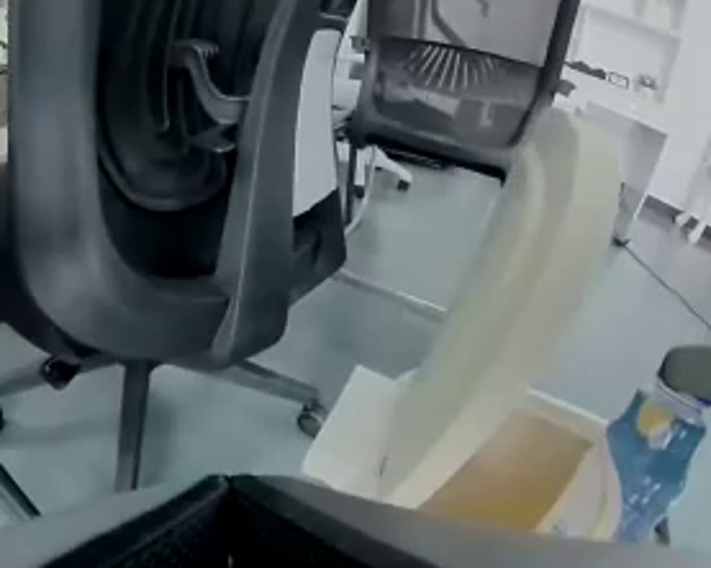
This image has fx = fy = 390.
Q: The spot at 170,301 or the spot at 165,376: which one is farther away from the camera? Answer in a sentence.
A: Between the spot at 170,301 and the spot at 165,376, the object deeper in the scene is the spot at 165,376.
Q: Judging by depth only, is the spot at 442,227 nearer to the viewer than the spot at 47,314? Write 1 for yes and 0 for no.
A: 0
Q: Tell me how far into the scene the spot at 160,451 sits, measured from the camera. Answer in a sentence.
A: The spot at 160,451 sits 0.585 meters from the camera.
